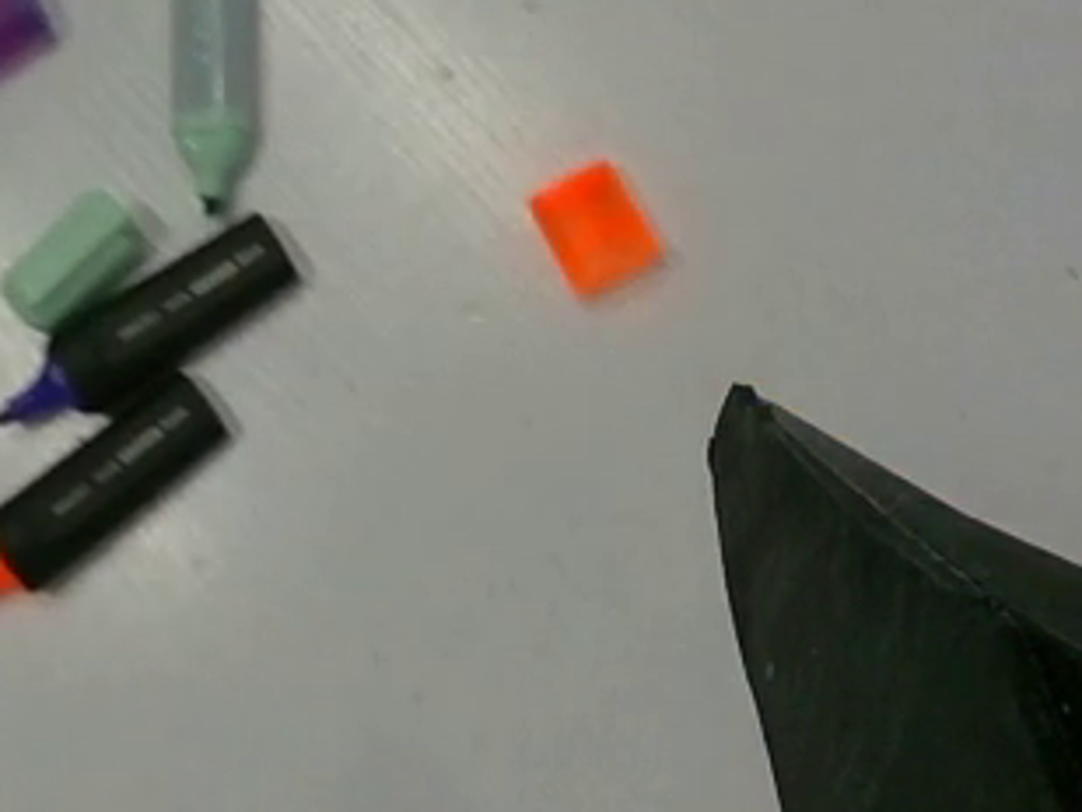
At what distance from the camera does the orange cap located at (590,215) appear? 38.5 cm
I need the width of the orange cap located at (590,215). 2.6 cm
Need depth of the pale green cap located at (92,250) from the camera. 40.4 cm
